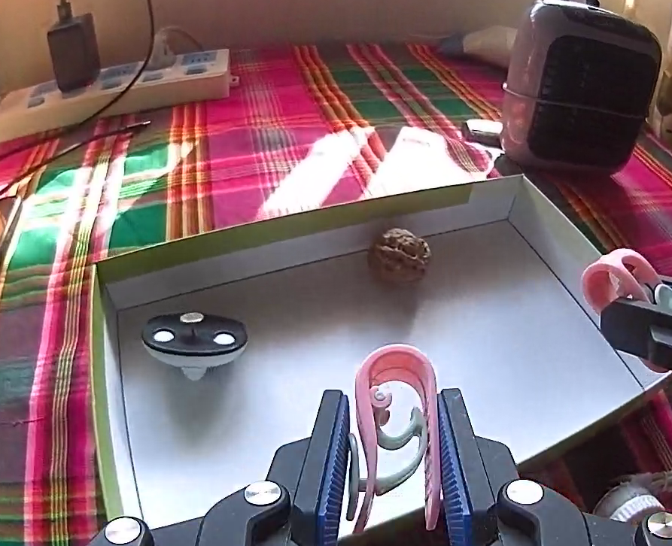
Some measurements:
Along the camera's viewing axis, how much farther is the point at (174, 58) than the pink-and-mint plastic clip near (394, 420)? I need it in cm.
28.6 cm
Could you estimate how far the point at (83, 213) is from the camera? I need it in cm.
27.6 cm
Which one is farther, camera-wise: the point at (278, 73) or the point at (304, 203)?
the point at (278, 73)
